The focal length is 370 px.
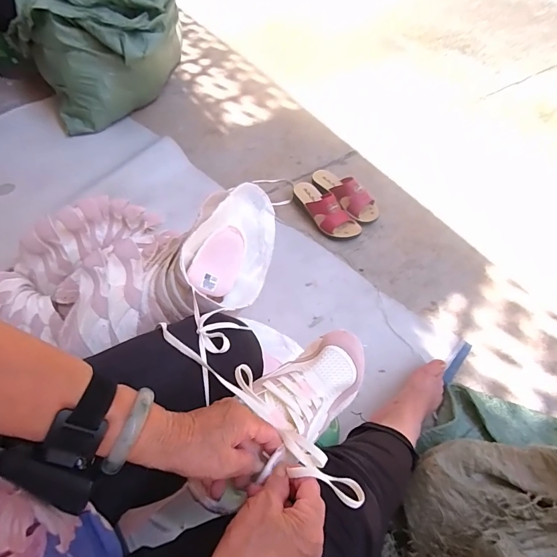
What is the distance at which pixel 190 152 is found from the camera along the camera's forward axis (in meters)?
1.17

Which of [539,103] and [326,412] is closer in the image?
[326,412]

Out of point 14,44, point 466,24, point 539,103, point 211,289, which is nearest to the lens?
point 211,289

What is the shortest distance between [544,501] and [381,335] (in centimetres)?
38.1

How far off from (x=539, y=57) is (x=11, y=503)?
2.09 meters

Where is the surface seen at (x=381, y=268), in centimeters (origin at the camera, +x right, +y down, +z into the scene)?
(25.4, -2.6, 92.5)

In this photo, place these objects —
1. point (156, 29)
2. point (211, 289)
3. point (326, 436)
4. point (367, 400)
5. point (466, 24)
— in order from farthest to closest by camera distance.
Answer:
point (466, 24) > point (156, 29) > point (367, 400) > point (211, 289) > point (326, 436)

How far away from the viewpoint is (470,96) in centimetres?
148.9

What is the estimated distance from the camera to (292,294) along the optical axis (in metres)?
0.87

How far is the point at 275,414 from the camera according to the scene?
37.7cm

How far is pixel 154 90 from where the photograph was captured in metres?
1.26

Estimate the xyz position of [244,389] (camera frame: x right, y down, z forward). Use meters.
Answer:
(-0.035, 0.113, 0.381)

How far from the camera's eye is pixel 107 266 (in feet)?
1.88

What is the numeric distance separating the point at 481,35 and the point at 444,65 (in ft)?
1.03

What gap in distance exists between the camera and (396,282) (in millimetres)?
902

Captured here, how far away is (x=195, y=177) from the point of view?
44.06 inches

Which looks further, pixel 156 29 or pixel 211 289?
pixel 156 29

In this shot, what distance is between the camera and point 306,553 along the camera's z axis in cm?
28.2

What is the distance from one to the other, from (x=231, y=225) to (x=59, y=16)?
34.20 inches

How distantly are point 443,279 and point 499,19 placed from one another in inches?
62.36

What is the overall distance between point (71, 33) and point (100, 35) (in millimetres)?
77

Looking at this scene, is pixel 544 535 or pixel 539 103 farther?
pixel 539 103

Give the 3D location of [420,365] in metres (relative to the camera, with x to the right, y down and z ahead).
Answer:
(0.287, 0.177, 0.759)
